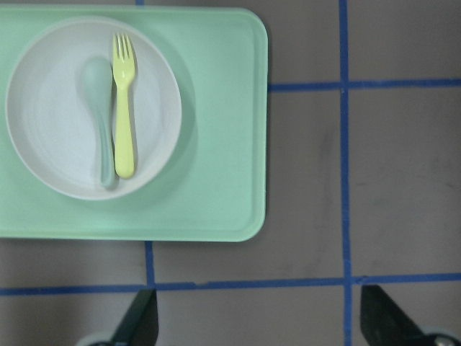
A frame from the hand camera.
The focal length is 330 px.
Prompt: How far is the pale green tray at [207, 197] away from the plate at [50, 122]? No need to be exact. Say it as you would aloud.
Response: Twenty-one centimetres.

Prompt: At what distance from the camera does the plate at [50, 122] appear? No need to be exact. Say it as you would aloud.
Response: Forty centimetres.

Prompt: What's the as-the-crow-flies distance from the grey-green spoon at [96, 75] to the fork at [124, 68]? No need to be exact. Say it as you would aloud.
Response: Three centimetres.

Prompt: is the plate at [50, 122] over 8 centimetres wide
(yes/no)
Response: Yes.

